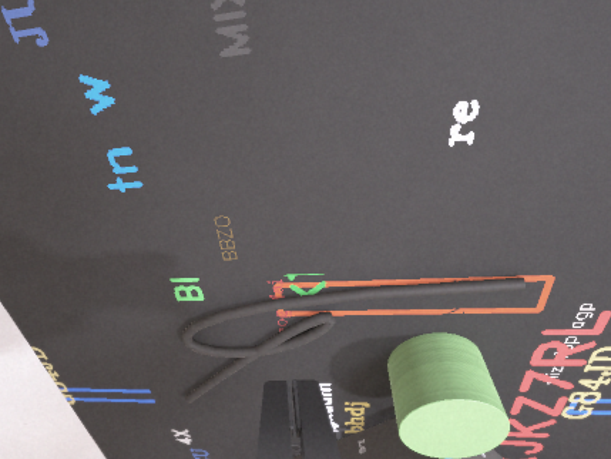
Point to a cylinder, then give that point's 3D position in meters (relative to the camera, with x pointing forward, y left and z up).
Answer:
[445, 398], at (0.183, -0.062, -0.078)

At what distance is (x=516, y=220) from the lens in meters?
0.183

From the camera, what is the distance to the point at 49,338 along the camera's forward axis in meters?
0.232

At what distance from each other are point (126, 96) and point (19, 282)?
0.134m

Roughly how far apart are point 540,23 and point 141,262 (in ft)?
0.616

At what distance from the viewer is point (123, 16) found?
0.475 ft

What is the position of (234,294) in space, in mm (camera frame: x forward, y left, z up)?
(209, 39, -36)

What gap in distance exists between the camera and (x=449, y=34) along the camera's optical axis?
14.8 cm

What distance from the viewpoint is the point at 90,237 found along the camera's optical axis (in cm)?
19.2

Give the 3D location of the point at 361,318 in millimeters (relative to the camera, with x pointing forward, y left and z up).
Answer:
(214, -29, -49)

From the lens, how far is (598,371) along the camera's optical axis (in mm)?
228

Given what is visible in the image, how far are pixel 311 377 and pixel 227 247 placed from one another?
0.341 ft

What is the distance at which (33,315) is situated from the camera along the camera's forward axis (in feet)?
0.728

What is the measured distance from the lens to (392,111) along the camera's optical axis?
161 mm
